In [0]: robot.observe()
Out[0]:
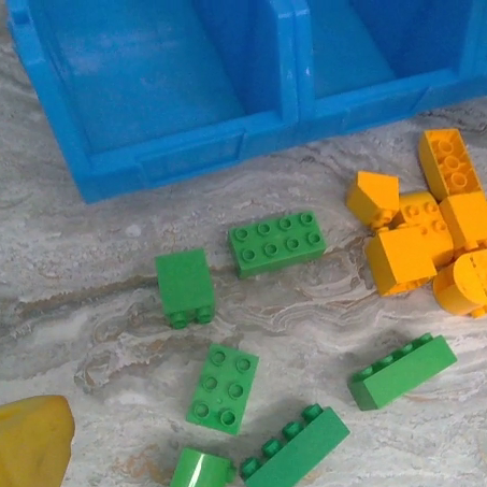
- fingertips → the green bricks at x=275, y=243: 20.7 cm.
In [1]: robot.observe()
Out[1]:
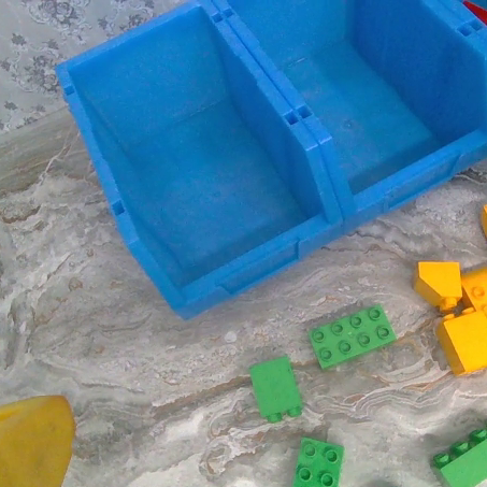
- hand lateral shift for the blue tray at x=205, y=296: Left: 5.8 cm.
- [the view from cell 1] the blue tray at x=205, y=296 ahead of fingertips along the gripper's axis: 21.6 cm.
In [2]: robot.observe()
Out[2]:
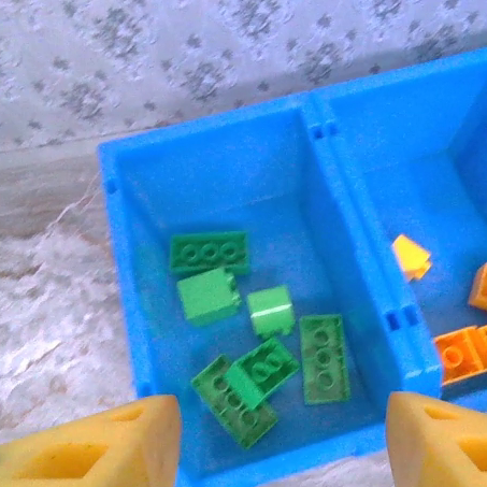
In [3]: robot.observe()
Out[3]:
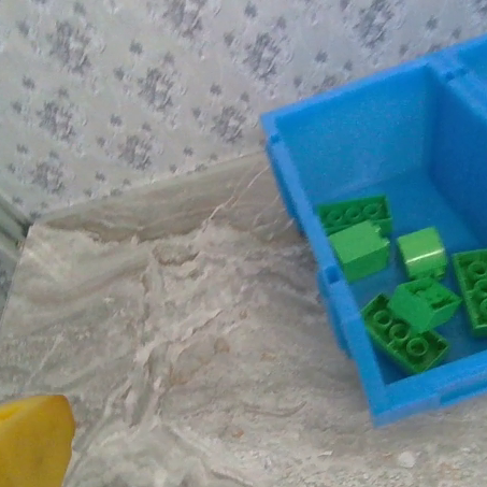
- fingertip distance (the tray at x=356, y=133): 31.9 cm.
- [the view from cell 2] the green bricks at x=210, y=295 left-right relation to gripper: Left.
